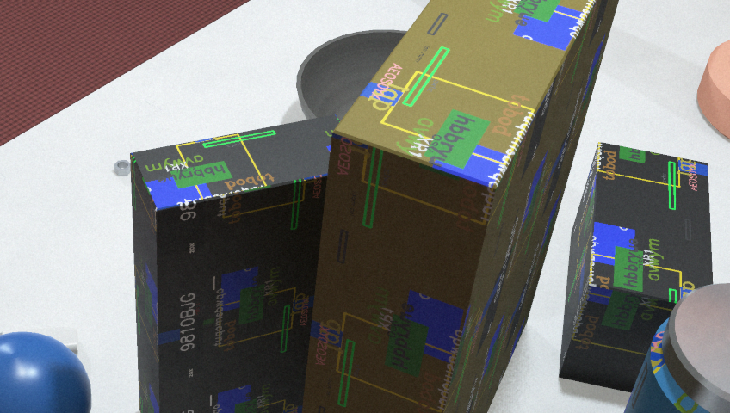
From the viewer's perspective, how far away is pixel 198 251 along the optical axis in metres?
0.51

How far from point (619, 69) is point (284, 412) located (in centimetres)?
42.9

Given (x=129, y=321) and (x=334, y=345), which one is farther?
(x=129, y=321)

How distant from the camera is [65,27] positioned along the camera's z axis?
2196 mm

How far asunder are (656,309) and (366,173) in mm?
287

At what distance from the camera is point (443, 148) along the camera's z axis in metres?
0.38

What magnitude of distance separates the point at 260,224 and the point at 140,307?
0.09m

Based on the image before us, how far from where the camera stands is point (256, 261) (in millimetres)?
527

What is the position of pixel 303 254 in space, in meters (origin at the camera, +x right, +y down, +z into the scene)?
(-0.028, 0.021, 0.537)

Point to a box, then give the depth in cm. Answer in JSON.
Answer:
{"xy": [632, 260], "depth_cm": 63.6}

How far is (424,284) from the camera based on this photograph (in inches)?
16.01

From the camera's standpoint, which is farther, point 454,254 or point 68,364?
point 68,364

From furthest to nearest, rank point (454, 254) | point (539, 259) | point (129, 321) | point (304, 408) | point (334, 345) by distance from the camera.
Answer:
point (129, 321)
point (539, 259)
point (304, 408)
point (334, 345)
point (454, 254)

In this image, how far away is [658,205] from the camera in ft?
2.21

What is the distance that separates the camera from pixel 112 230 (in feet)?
2.36

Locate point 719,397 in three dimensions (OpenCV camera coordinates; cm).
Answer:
(14.4, 7.8, 48.8)

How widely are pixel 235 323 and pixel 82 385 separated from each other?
0.280 ft

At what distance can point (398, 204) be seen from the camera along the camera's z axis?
1.277ft
